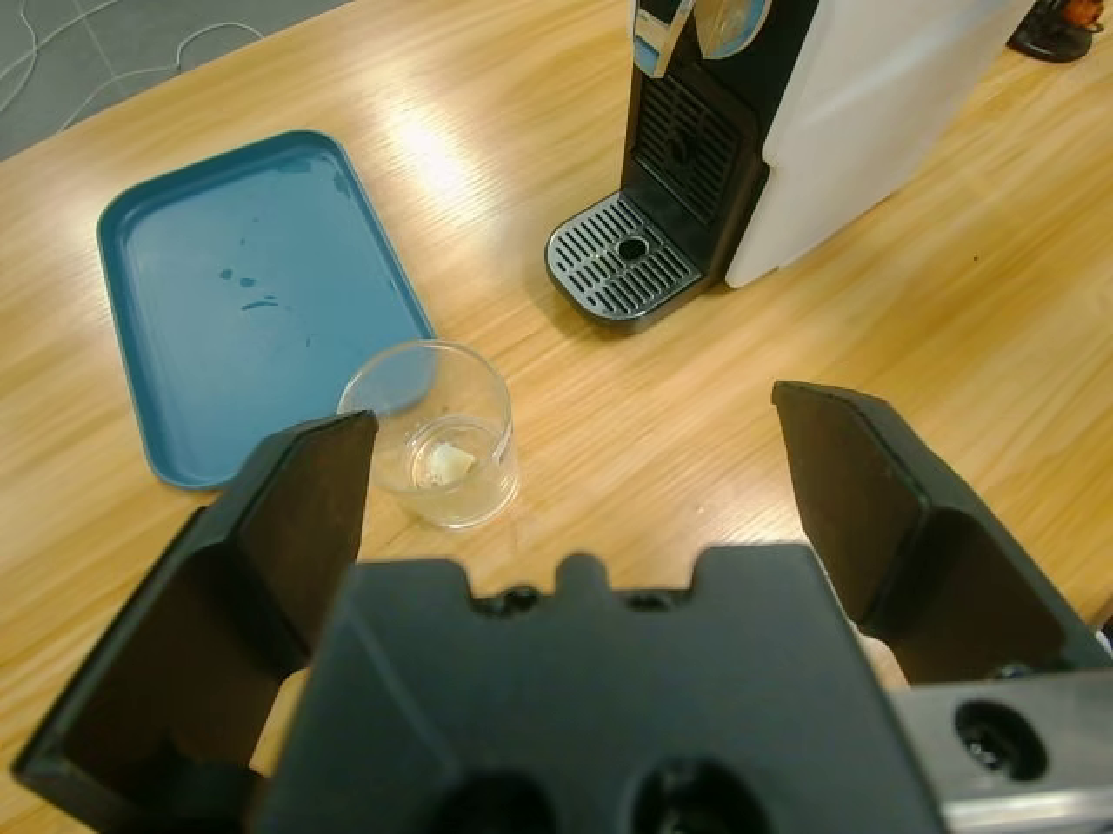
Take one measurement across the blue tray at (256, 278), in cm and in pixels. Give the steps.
Real span ≈ 17.5 cm
Edge pixels: (123, 362), (385, 234)
Span in pixels = √((385 − 123)² + (362 − 234)²) = 292 px
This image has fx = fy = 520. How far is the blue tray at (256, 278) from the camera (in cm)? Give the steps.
Distance = focal length × real span ÷ span in pixels = 520 × 17.5 ÷ 292 = 31.2 cm
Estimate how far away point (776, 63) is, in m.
0.200
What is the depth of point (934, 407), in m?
0.315
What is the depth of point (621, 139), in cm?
38.7
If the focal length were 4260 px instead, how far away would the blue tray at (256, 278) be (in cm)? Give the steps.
Distance = focal length × real span ÷ span in pixels = 4260 × 17.5 ÷ 292 = 255.3 cm
